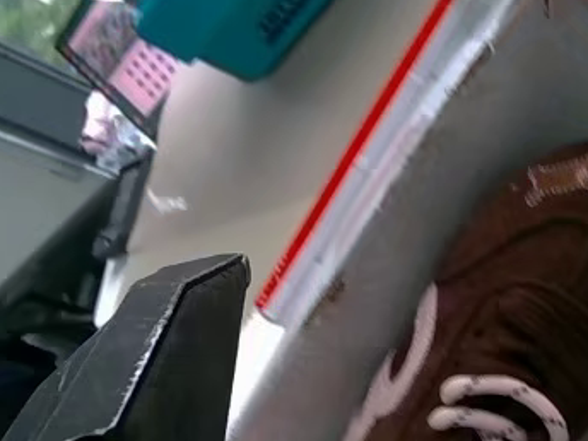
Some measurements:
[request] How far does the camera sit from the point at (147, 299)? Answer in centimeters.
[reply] 7.8 centimetres.
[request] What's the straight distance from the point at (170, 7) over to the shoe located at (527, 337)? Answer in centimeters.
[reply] 30.9 centimetres.
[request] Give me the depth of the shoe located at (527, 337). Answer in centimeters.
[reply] 15.4 centimetres.
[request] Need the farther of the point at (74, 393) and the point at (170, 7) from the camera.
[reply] The point at (170, 7).
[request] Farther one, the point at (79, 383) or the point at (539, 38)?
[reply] The point at (539, 38).
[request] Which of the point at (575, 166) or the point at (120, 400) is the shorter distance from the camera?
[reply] The point at (120, 400).
